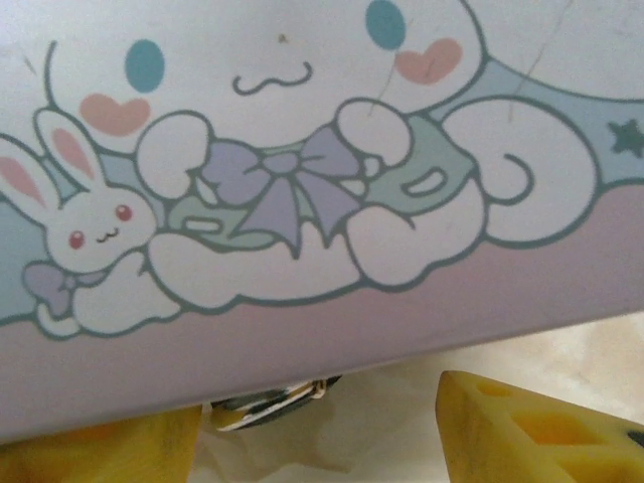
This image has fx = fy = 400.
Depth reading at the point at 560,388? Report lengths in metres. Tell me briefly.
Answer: 0.118 metres from the camera.
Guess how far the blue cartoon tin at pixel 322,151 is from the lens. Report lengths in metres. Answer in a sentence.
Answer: Its depth is about 0.050 metres.
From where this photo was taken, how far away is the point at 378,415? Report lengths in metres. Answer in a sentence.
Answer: It's about 0.116 metres away.
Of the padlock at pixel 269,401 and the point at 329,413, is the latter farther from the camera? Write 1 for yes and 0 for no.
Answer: 1
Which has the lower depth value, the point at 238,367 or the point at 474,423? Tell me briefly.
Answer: The point at 238,367.
